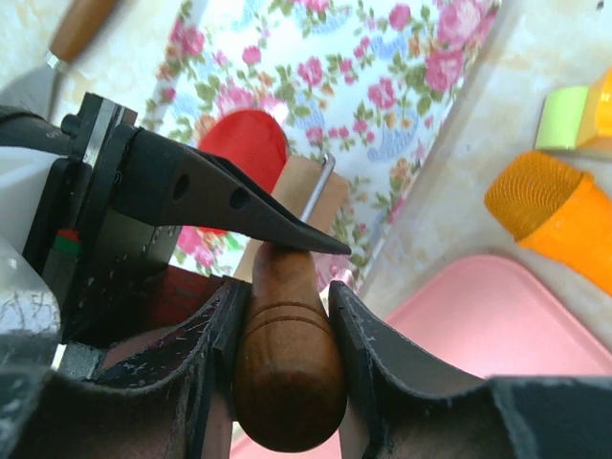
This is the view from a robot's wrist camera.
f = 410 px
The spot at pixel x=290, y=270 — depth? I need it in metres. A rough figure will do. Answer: That's 0.14 metres.
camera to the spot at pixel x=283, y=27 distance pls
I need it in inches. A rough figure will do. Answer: 12 inches or so.
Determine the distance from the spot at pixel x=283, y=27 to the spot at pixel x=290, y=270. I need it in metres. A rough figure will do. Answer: ~0.22 metres
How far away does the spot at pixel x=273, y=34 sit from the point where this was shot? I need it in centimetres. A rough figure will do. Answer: The depth is 30 centimetres.
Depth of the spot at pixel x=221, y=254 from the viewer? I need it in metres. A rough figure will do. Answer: 0.32 metres, roughly.
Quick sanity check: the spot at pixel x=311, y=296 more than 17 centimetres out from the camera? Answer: no
